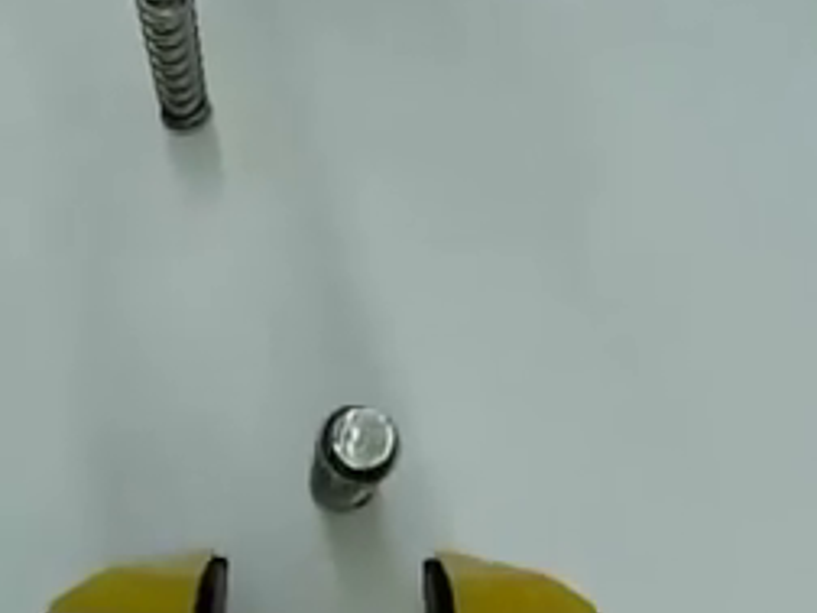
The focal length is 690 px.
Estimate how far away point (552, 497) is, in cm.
17.1
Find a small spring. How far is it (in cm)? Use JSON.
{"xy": [166, 4], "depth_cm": 16.7}
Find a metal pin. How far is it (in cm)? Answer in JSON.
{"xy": [361, 442], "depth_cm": 12.0}
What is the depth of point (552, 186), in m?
0.213
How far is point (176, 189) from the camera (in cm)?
20.9
